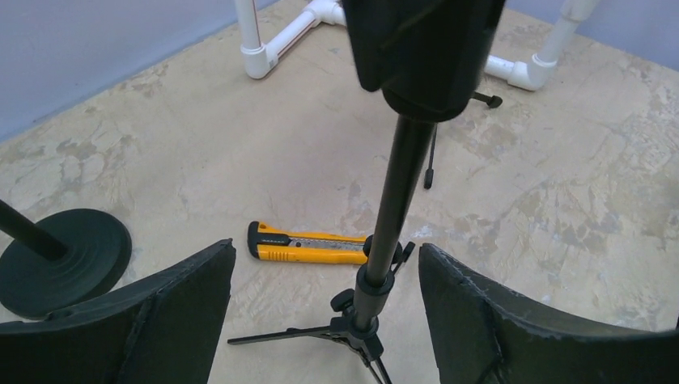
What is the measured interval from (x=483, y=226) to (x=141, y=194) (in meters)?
0.379

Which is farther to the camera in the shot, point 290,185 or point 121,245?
point 290,185

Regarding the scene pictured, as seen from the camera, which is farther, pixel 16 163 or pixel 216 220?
pixel 16 163

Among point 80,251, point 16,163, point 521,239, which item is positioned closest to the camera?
point 80,251

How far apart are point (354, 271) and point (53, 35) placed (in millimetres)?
470

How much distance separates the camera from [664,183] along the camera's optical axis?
42.1 cm

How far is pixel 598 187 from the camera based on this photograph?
0.414 m

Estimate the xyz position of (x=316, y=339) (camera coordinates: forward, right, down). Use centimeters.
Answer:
(30.4, -2.0, 12.9)

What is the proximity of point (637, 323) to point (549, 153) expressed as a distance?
0.704 ft

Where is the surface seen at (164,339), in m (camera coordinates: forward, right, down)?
(0.090, -0.045, 0.038)

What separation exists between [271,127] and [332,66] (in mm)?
153

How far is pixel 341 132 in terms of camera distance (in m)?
0.451

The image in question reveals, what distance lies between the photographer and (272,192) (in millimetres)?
394

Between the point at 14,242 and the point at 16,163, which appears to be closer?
the point at 14,242

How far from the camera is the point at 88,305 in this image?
0.270 ft

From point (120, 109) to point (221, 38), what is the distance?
20.0cm

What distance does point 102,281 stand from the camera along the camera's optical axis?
31.7 cm

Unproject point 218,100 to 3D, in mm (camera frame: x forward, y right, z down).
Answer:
(480, -167, -126)

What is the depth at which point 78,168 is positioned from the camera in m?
0.404

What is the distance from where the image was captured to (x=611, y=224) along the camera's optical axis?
38.3 cm

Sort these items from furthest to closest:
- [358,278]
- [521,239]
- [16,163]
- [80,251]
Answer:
[16,163]
[521,239]
[80,251]
[358,278]

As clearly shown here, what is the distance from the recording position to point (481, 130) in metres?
0.463

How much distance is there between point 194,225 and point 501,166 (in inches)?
14.33
